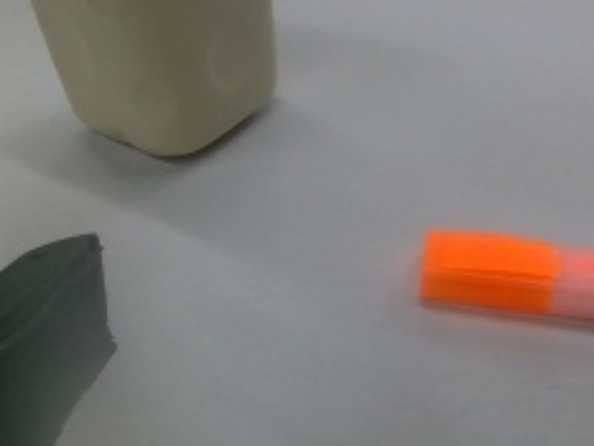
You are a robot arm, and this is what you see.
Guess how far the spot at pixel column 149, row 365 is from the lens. The depth of the spot at pixel column 149, row 365 is 16.8 centimetres.
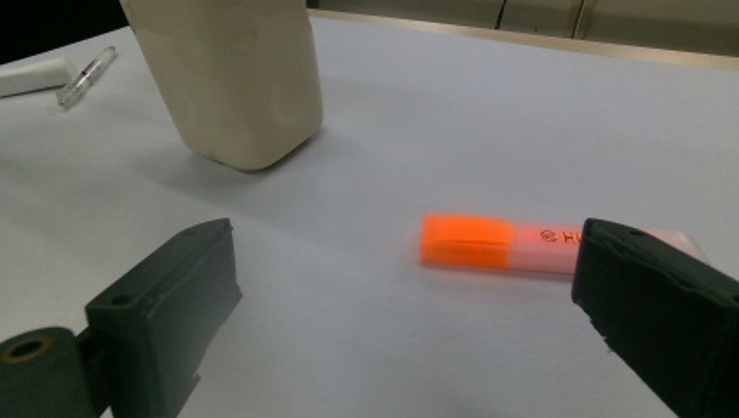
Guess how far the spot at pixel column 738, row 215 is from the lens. The depth of the spot at pixel column 738, row 215 is 19.1 centimetres.
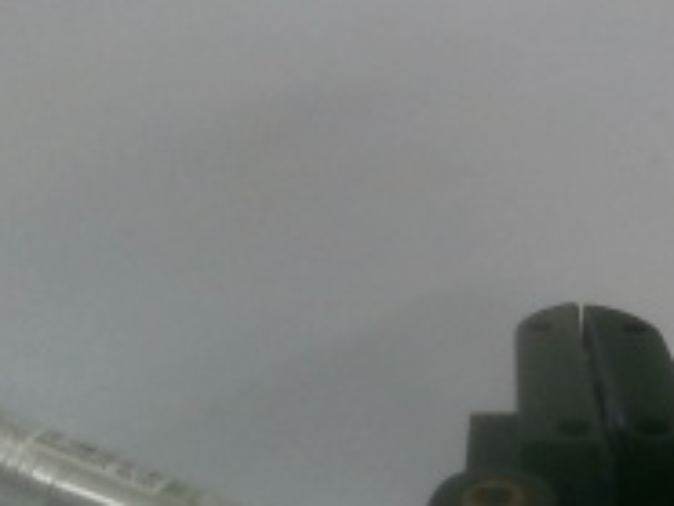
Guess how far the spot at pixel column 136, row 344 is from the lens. The depth of the spot at pixel column 136, row 344 is 13.7 centimetres.
